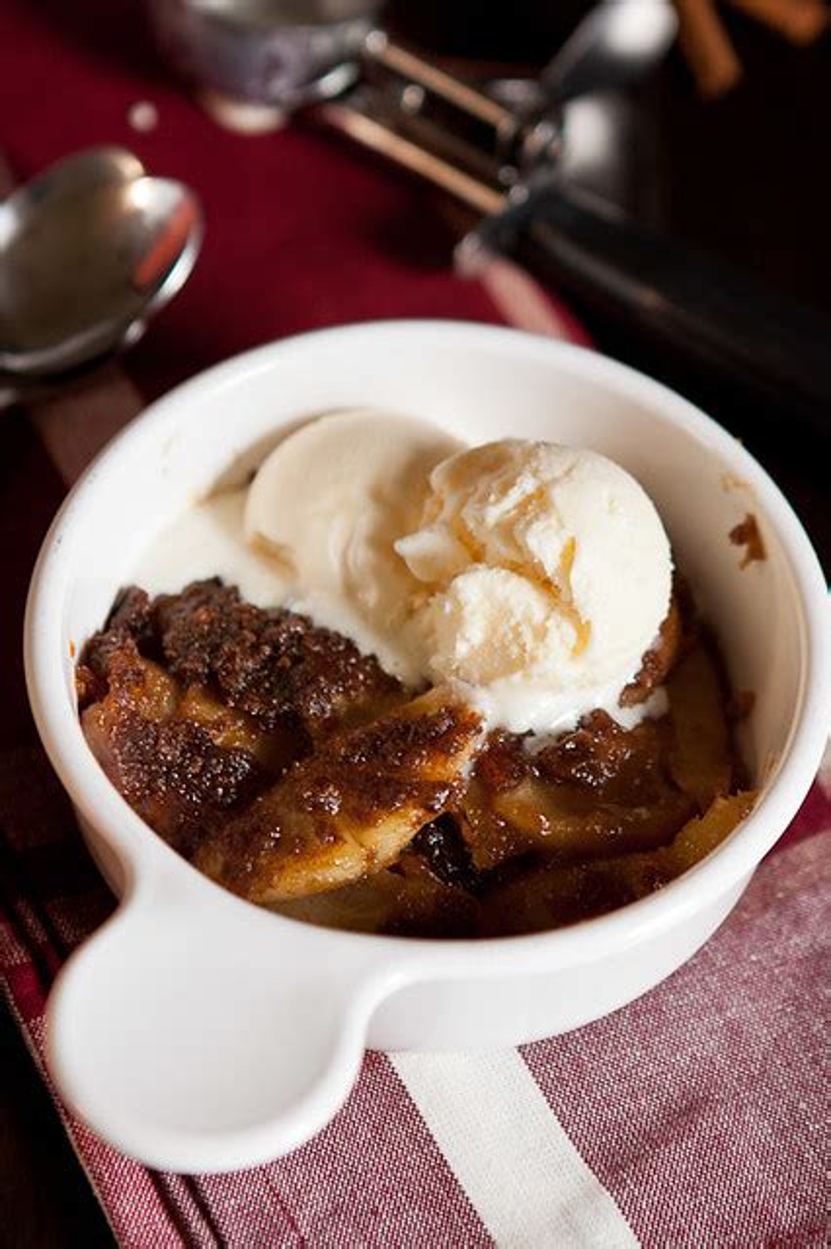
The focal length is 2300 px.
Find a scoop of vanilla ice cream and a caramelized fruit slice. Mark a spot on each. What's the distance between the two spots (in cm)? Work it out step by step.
Scoop of vanilla ice cream: at (537, 580), depth ≈ 39.6 cm
Caramelized fruit slice: at (348, 803), depth ≈ 37.2 cm
Gap in the image plane ≈ 4.9 cm
Depth gap = 39.6 − 37.2 = 2.4 cm
Straight-line distance = √(gap in the image plane² + depth gap²) = √(4.9² + 2.4²) = 5.5 cm
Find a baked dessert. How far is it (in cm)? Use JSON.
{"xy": [439, 740], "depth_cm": 38.2}
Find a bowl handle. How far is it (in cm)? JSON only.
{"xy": [211, 1029], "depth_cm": 33.1}
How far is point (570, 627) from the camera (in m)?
0.393
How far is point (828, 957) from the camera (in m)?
0.406
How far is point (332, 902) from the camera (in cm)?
37.0
